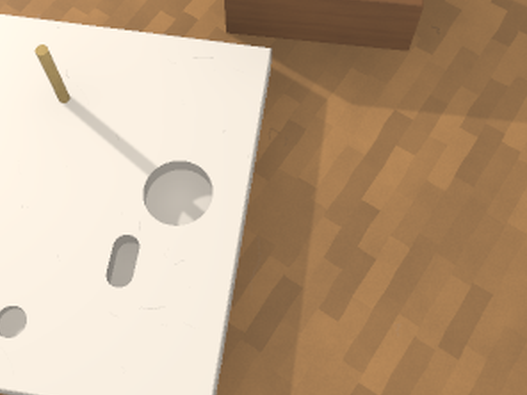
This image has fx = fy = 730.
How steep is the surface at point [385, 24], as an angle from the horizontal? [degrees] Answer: 90
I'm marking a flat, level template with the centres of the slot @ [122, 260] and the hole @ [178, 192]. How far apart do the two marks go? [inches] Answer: 1.3
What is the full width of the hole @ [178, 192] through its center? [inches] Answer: 1.0
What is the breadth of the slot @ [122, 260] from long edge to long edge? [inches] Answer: 0.4
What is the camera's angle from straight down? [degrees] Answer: 22
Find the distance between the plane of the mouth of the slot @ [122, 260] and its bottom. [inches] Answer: 0.4
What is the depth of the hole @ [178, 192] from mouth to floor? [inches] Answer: 0.3
